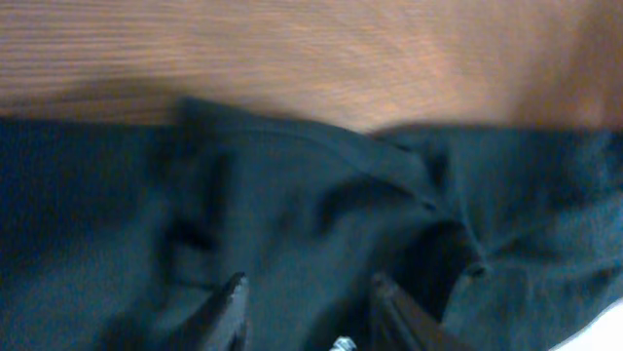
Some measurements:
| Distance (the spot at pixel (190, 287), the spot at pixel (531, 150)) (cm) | 31 |
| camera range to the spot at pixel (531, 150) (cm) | 29 |
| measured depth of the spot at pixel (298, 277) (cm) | 19 |
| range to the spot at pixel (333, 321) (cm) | 20 |
